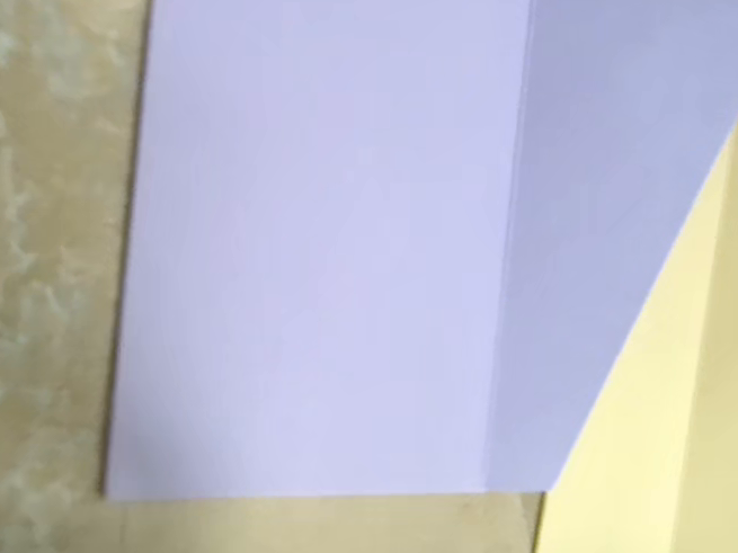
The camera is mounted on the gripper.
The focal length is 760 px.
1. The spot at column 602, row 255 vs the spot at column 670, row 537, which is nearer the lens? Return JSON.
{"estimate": "spot at column 602, row 255"}
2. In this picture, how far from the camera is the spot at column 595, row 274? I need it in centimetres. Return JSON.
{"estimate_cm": 19.5}
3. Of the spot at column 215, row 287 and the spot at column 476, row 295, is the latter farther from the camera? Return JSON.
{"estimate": true}
